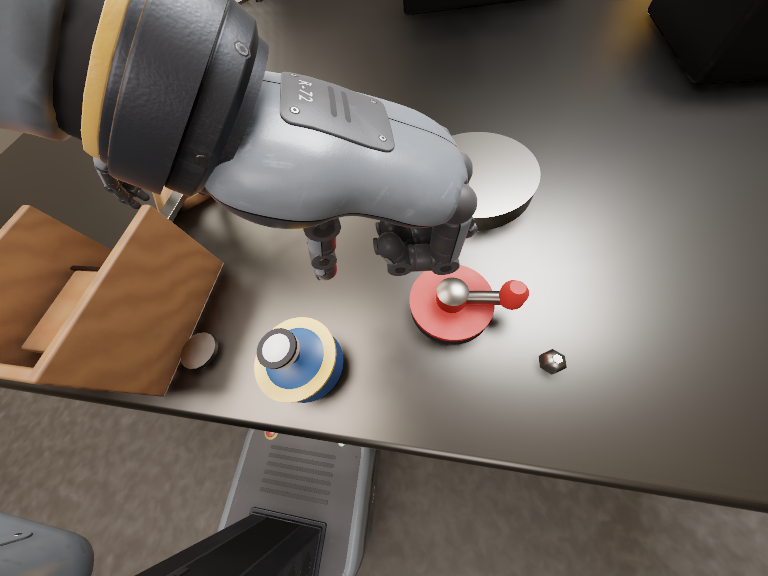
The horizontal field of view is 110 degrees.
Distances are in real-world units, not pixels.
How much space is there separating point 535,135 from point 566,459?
1.563ft

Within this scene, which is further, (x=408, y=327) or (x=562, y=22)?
(x=562, y=22)

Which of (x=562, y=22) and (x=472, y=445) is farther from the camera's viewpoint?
(x=562, y=22)

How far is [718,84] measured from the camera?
0.454 metres

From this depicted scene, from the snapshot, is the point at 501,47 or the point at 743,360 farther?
the point at 501,47

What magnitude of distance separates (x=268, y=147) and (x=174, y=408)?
390mm

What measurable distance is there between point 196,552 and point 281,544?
0.171 m

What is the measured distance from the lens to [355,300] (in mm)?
367

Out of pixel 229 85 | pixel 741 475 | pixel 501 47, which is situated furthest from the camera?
pixel 501 47

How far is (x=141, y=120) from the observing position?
6.2 centimetres

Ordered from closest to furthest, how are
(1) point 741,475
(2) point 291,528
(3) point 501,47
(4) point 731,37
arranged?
(1) point 741,475 → (4) point 731,37 → (3) point 501,47 → (2) point 291,528

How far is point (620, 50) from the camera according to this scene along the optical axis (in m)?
0.532

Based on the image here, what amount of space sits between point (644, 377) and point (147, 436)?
165.9cm

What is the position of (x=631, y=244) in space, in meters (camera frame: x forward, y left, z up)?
(0.348, -0.319, 0.056)

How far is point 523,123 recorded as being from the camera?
477mm

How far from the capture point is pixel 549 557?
0.834 meters

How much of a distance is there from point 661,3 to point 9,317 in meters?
1.192

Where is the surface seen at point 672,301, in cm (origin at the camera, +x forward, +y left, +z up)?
(31.1, -33.2, -1.6)

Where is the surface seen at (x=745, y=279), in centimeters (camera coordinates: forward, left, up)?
(31.0, -41.6, 1.0)

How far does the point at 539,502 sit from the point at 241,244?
1173 millimetres

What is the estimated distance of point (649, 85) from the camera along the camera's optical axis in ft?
1.561

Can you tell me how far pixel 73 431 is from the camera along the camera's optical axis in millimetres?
1220

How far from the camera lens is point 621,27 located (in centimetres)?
56.6
